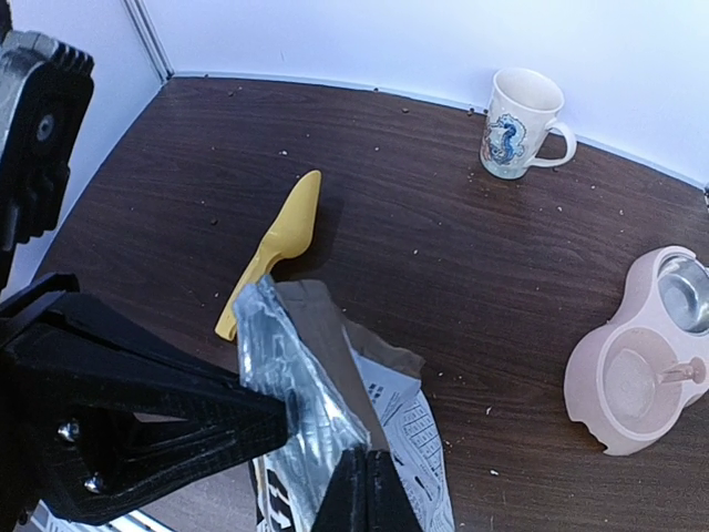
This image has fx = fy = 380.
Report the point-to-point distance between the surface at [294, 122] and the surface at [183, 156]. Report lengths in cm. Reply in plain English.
19.3 centimeters
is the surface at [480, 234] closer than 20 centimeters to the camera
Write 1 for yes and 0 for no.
0
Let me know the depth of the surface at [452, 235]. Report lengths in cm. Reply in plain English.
46.7 centimeters or so.
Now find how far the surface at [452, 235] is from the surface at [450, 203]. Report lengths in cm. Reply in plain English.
About 5.1 centimeters, straight-line.
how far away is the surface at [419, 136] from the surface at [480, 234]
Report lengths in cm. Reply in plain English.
About 18.8 centimeters apart.
